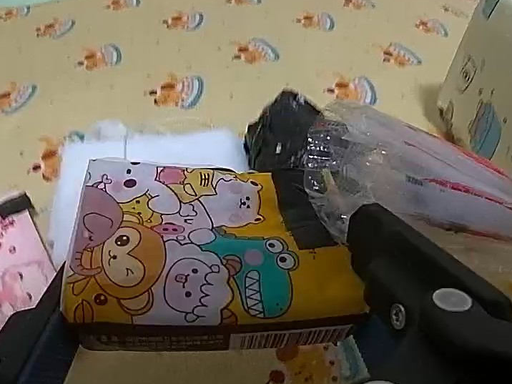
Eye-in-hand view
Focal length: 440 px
For the yellow cartoon tissue pack at x=177, y=258 versus the pink cartoon pouch at x=3, y=258, the deeper object is the pink cartoon pouch.
A grasp on the yellow cartoon tissue pack at x=177, y=258 requires a jaw opening of about 0.070 meters.
